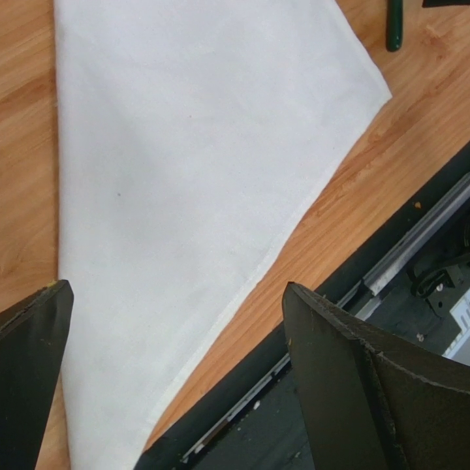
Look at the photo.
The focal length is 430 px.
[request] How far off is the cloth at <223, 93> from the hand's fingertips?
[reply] 25.3 centimeters
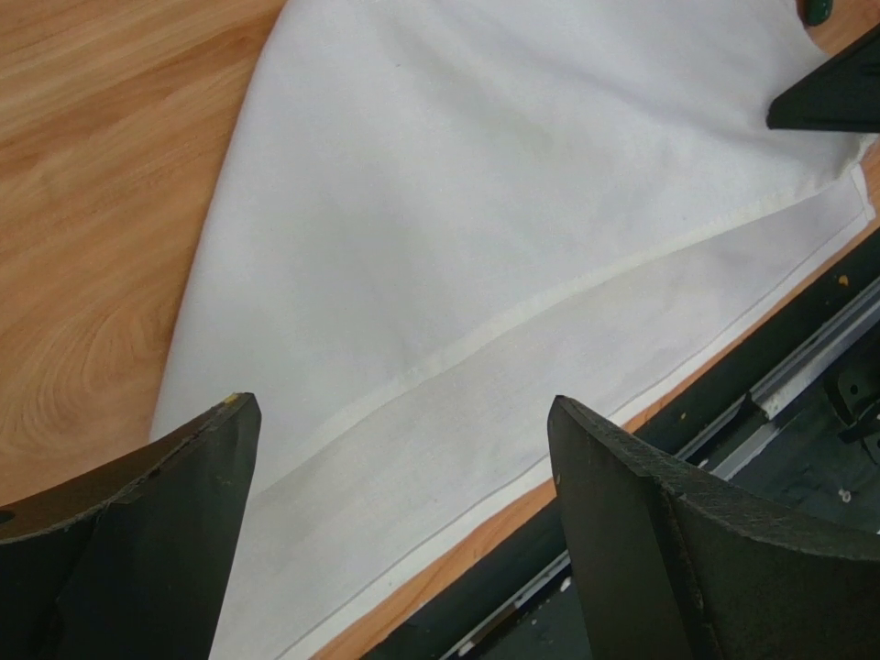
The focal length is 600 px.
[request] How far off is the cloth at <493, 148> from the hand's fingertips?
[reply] 19.5 centimeters
